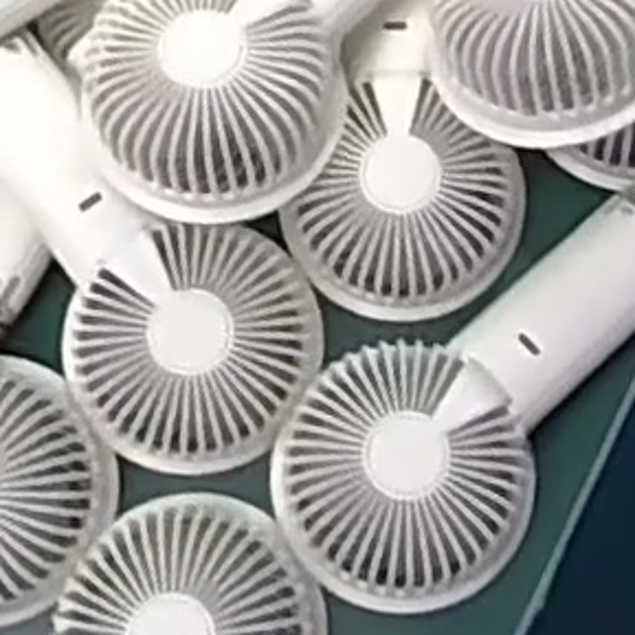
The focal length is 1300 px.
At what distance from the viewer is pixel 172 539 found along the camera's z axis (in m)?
0.439

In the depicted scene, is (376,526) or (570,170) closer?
(376,526)

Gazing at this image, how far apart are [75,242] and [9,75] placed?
0.207 ft

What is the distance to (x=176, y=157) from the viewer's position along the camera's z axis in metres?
0.432

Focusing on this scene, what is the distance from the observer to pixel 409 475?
1.404 ft

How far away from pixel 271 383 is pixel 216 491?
0.153ft

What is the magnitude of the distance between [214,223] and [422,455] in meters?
0.106

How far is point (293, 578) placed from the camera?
0.453m

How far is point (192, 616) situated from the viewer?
16.76 inches

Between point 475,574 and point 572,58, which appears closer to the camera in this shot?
point 572,58

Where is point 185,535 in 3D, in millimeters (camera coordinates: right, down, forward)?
(-42, 70, 439)

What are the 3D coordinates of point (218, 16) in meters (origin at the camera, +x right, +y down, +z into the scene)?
(-0.033, -0.100, 0.427)

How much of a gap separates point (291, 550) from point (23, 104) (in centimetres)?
17.9

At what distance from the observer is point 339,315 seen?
48.6cm

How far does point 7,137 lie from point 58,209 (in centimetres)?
3.2

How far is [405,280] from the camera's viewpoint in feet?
1.523

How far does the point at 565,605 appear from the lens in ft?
4.580

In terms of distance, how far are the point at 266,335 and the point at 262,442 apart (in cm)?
3.8

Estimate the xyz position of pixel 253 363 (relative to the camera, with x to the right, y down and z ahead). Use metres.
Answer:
(-0.022, 0.016, 0.456)

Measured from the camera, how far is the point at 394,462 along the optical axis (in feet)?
1.409
